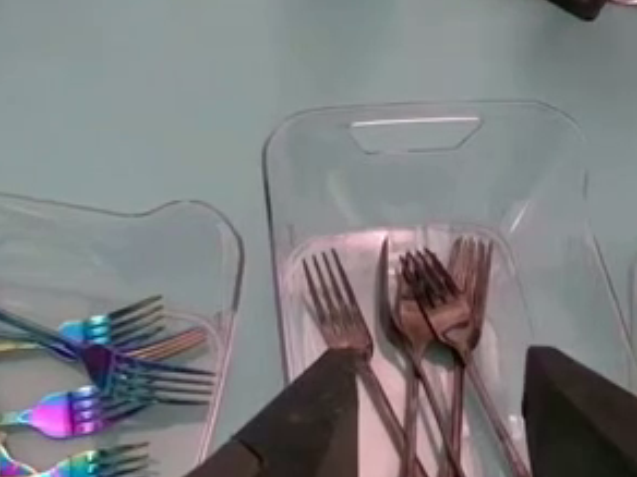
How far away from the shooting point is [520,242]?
457 millimetres

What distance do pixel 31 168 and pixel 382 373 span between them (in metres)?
0.256

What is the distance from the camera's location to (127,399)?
38.9 centimetres

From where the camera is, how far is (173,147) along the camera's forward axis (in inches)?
18.88

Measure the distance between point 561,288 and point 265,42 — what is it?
0.276 metres

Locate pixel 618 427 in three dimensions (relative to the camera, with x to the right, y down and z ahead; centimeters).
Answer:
(3.3, 2.1, 7.6)

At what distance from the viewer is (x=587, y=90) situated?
52.9 cm

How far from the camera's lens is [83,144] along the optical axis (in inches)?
18.76

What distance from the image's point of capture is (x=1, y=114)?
48.5cm

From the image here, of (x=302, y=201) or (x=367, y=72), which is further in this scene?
(x=367, y=72)

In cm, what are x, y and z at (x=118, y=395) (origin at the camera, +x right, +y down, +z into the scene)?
(-10.8, 8.5, 39.0)

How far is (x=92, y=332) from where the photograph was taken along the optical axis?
40.5 cm

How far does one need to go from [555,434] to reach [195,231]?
377mm

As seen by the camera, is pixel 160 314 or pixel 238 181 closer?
pixel 160 314

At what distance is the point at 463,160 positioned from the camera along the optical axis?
454 millimetres

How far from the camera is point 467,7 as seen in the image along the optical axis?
22.31 inches

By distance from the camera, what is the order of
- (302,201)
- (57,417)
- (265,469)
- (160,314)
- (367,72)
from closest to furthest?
(265,469), (57,417), (160,314), (302,201), (367,72)

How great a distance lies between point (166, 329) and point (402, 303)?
0.137m

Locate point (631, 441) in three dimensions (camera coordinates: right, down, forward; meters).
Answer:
(0.033, 0.022, 0.072)

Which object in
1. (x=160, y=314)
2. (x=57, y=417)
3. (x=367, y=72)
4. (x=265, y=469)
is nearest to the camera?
(x=265, y=469)

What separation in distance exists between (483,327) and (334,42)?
0.246 metres

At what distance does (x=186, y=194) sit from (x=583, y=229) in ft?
0.856

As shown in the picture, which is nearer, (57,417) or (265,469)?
(265,469)
